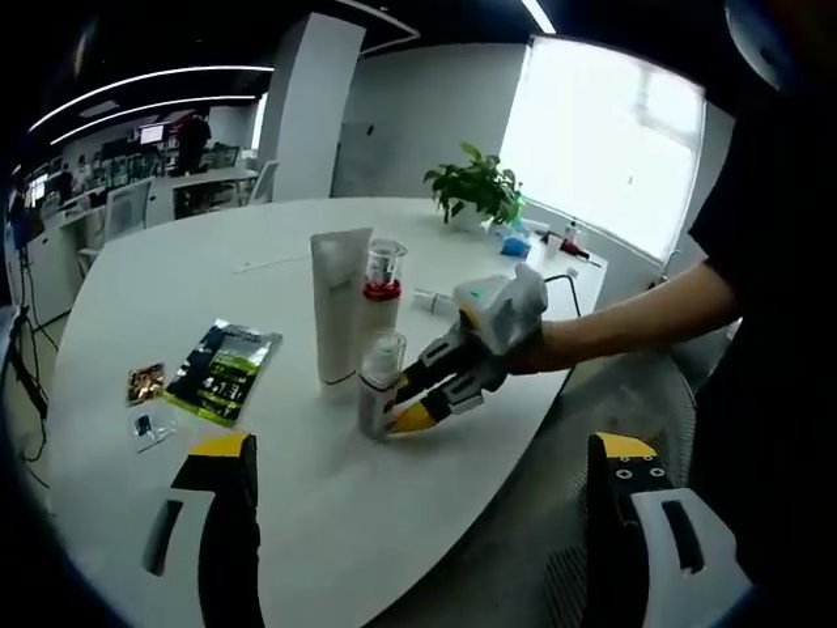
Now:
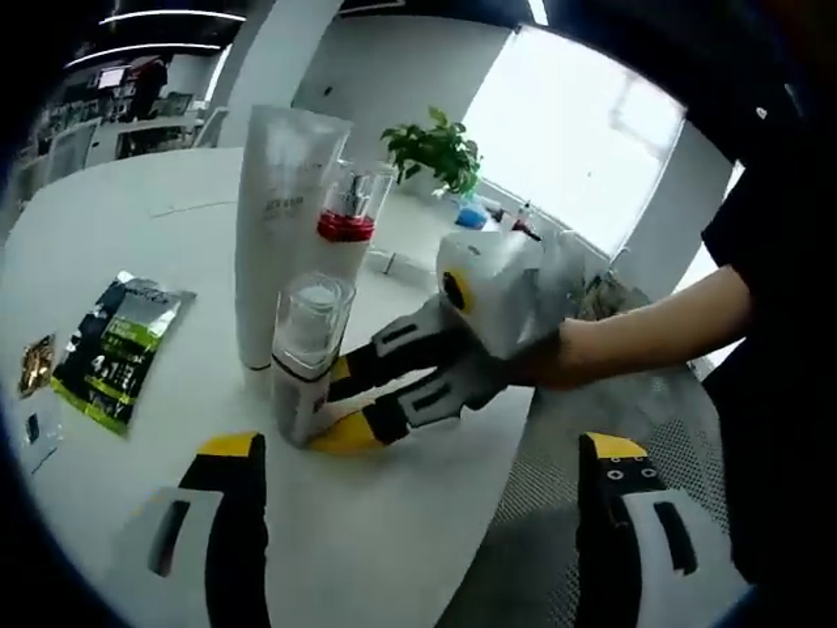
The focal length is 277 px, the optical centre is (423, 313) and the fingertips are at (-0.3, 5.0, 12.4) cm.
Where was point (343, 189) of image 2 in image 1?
[377, 268]
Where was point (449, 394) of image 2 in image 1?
[473, 382]
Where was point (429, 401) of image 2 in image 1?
[461, 387]
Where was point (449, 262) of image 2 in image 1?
[460, 303]
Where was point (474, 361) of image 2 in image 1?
[486, 360]
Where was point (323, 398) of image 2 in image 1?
[393, 400]
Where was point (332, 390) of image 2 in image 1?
[399, 394]
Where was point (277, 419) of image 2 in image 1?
[361, 418]
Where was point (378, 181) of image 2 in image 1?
[397, 260]
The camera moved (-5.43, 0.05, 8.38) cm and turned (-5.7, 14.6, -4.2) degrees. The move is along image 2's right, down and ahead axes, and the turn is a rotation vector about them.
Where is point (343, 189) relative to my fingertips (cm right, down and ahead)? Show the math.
Match in image 1: (377, 268)
Lens distortion: too large to triangulate
Depth ~ 14.3 cm
Right of the camera ~ -4.6 cm
Down from the camera ~ -7.2 cm
Offset = (right, down, depth) - fingertips = (-4.6, -7.2, 14.3) - (-0.3, 5.0, 12.4) = (-4.3, -12.2, 1.9) cm
Between the fingers? no
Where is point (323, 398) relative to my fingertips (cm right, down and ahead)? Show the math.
Match in image 1: (393, 400)
Lens distortion: too large to triangulate
Depth ~ 14.6 cm
Right of the camera ~ -5.7 cm
Down from the camera ~ 4.8 cm
Offset = (right, down, depth) - fingertips = (-5.7, 4.8, 14.6) - (-0.3, 5.0, 12.4) = (-5.4, -0.2, 2.2) cm
Between the fingers? no
